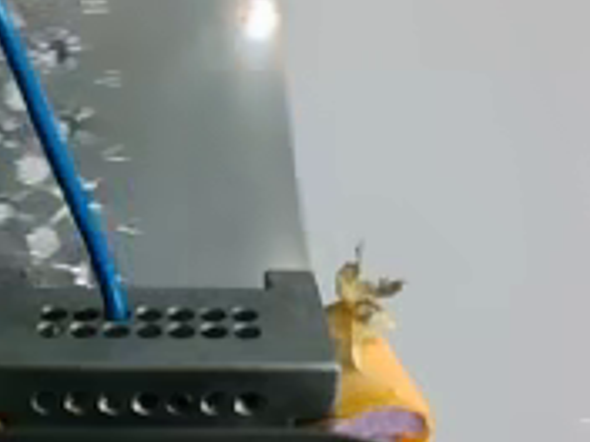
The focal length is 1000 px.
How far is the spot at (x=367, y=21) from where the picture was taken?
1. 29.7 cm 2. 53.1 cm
1. 29.7 cm
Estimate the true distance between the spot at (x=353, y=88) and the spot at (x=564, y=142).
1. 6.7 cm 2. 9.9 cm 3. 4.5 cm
1. 6.7 cm
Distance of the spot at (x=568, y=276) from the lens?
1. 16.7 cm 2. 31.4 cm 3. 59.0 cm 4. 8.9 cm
2. 31.4 cm
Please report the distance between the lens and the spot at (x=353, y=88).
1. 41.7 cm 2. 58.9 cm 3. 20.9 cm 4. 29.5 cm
4. 29.5 cm
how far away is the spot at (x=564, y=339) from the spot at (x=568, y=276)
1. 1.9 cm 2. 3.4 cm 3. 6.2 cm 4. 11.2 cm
1. 1.9 cm
